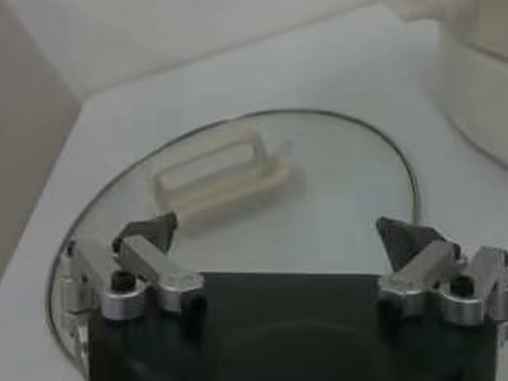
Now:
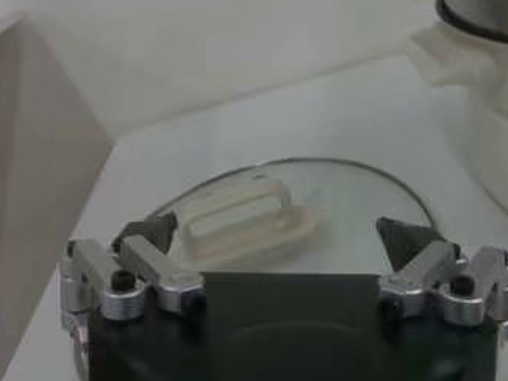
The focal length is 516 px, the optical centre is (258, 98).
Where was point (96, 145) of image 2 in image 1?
[64, 109]
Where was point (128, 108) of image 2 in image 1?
[96, 69]
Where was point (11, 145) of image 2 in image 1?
out of view
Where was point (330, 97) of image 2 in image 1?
[302, 50]
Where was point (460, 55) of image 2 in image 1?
out of view
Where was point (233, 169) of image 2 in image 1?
[205, 124]
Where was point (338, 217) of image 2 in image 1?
[312, 165]
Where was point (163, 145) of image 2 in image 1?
[133, 105]
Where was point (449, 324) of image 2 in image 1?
on the gripper
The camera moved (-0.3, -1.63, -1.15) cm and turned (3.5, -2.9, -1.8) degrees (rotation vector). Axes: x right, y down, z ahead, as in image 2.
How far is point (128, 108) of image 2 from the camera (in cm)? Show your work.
Match in image 1: (96, 69)
Lens distortion: small
With the camera's turn undone = (96, 69) rotated by (-3.5, 2.9, 1.8) degrees = (125, 96)
Parallax in y = 96 − 108 = -12 px
Pixels from centre = 96 − 98 = -2 px
Depth = (focal length × move down − pixels from centre × move ahead) ÷ parallax = (516 × (-1.63) − (-2) × (-1.15)) ÷ (-12) = (-841.08 − 2.3) ÷ (-12) = -843.38 ÷ (-12) = 70.3 cm
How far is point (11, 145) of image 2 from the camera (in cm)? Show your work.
Match in image 1: out of view, so can't triangulate
Depth ≈ 73.5 cm
